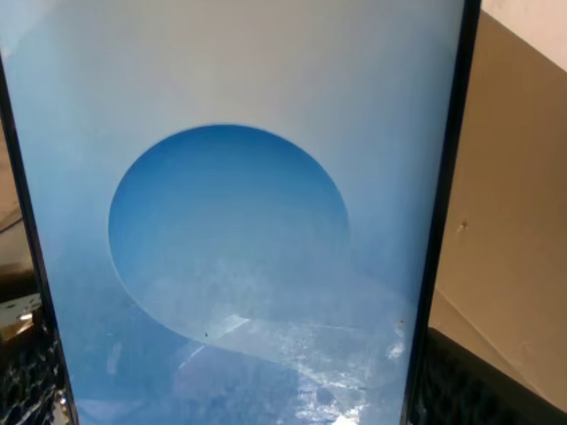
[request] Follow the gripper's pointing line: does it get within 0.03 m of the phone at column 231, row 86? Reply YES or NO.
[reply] NO
